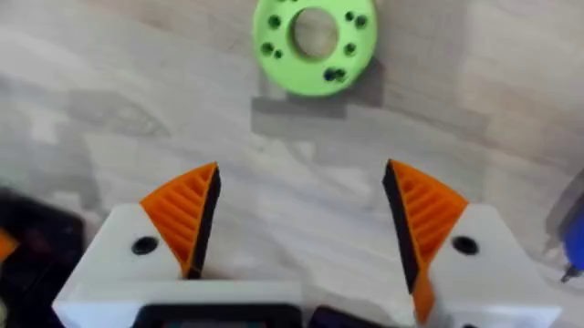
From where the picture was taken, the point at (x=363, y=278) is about 363 millimetres away.
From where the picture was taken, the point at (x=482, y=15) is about 231 millimetres away.
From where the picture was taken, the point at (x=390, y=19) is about 242 millimetres away.
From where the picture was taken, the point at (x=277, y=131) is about 299 millimetres away.
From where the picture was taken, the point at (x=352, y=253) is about 350 millimetres away.
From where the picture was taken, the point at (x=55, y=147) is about 352 millimetres away.
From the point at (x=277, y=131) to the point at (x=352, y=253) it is 154 millimetres.
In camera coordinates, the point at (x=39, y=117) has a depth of 337 millimetres.
